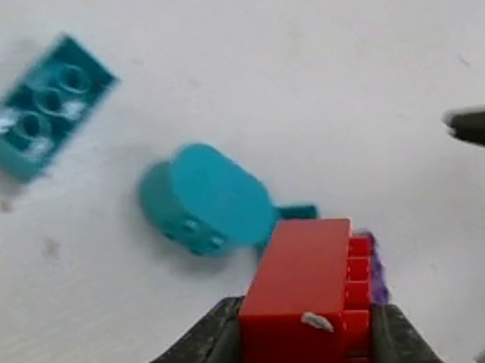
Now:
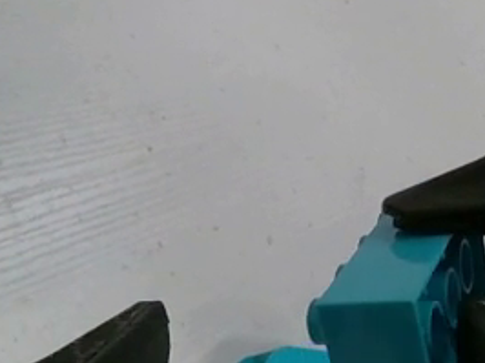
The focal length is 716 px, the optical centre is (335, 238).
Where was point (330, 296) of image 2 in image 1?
moved
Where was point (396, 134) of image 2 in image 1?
out of view
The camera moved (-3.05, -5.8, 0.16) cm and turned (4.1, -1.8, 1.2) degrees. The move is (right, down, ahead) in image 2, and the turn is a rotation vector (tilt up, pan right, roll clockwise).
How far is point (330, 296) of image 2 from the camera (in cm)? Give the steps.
Match in image 1: it moved, so can't triangulate
Depth by eye: about 13.6 cm
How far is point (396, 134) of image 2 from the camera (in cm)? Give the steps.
Match in image 1: out of view, so can't triangulate
Depth by eye: about 49.8 cm
